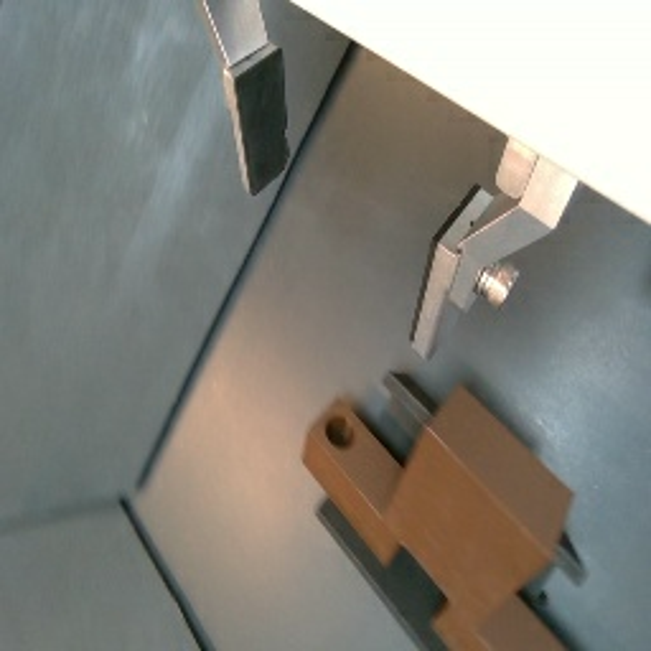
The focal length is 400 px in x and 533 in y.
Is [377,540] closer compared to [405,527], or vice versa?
[405,527]

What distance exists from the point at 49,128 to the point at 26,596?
0.913ft

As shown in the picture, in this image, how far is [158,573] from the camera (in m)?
0.343

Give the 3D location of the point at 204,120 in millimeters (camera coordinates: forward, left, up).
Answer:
(293, 84, 114)

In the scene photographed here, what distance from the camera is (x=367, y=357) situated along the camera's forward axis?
0.286m

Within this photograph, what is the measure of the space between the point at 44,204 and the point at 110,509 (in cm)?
20.8

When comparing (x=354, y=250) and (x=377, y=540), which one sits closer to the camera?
(x=377, y=540)

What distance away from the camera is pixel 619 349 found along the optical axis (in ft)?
0.739

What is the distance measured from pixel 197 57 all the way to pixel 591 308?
0.287 metres

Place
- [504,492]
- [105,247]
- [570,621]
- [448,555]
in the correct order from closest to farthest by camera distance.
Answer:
[504,492]
[448,555]
[570,621]
[105,247]

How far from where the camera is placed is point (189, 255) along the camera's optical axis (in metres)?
0.319

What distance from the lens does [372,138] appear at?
297 millimetres

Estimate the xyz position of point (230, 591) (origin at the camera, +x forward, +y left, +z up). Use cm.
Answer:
(31.9, 7.1, -16.1)

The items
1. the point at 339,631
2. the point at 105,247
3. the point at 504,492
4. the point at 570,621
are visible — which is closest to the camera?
the point at 504,492

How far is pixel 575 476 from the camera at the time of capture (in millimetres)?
229

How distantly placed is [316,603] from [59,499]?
23.7 cm

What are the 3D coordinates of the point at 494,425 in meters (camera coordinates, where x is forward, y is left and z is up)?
(0.183, -0.082, -0.035)

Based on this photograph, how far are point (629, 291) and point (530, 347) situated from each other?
2.23 inches

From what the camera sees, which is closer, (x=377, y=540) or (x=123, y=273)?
(x=377, y=540)

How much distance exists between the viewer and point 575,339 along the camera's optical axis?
234mm

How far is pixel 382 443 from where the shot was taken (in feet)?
0.895

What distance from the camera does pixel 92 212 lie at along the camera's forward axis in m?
0.299

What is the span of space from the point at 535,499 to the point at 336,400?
0.127 m
